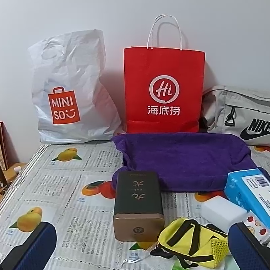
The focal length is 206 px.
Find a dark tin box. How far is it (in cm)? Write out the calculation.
Pixel: (138, 205)
Endpoints: (114, 205), (162, 207)
Size in the image = √((162 - 114)² + (207 - 205)²) = 48 px
True size ≈ 7.7 cm
Depth = focal length · true size / size in the image = 206 · 7.7 / 48 = 33.0 cm
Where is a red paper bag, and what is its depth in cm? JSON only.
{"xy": [162, 90], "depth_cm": 55.8}
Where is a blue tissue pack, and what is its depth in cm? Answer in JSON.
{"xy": [259, 197], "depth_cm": 34.1}
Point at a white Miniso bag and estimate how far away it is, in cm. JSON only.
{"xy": [69, 93], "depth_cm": 47.9}
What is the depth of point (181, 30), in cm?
55.8
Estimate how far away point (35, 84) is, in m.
0.49
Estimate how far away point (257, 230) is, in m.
0.29
